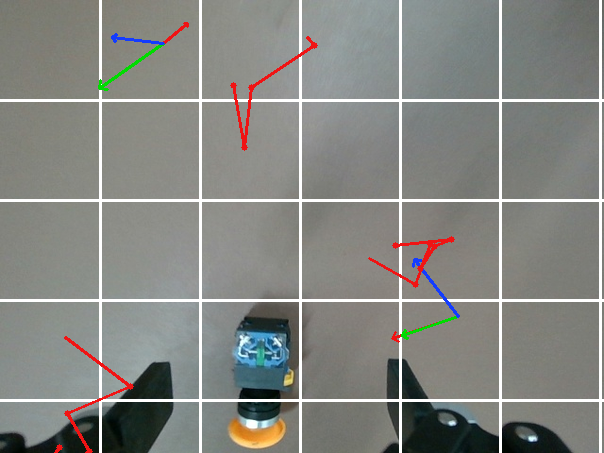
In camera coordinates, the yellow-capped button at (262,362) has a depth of 23.2 cm.
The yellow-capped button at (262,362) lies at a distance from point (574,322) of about 21.9 cm.
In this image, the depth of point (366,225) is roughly 25.0 cm.
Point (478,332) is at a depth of 25.7 cm.
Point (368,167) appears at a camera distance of 24.6 cm.
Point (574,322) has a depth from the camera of 25.5 cm.
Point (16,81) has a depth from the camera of 24.2 cm.
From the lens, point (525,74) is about 24.0 cm away.
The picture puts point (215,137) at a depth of 24.5 cm.
